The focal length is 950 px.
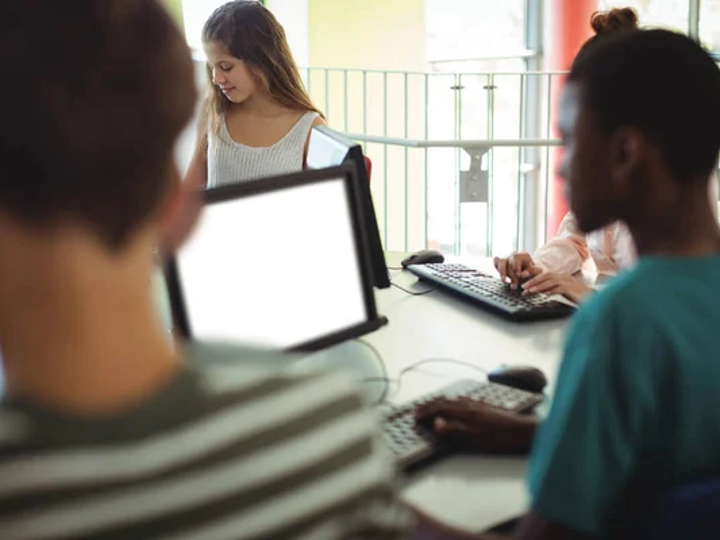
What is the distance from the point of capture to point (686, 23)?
6275mm

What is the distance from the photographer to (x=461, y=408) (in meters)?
1.30

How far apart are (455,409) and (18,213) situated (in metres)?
0.82

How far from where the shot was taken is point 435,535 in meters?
1.02

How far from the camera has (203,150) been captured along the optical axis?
275 cm

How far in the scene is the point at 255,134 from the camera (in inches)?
107

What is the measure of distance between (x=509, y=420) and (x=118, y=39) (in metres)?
0.84

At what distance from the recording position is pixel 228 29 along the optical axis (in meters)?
2.58

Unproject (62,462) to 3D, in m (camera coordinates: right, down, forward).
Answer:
(-0.18, 0.12, 0.58)

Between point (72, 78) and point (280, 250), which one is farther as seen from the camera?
point (280, 250)

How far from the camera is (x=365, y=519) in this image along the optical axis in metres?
0.71

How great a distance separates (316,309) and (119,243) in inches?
35.0

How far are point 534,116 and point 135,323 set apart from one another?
6.39m

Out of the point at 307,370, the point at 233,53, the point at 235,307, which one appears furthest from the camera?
the point at 233,53

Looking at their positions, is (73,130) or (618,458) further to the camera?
(618,458)

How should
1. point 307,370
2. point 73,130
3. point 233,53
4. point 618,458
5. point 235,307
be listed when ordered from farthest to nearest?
point 233,53, point 235,307, point 618,458, point 307,370, point 73,130

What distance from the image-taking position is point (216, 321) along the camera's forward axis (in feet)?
4.48

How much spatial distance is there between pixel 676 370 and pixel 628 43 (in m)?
0.37

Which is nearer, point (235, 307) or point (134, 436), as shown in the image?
point (134, 436)

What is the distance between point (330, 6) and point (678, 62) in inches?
187

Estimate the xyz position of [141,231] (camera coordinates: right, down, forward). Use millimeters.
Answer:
(-145, -26, 635)

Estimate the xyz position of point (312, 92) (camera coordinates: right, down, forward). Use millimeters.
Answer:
(-276, -1037, 5572)

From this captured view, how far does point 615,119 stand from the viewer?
3.52ft
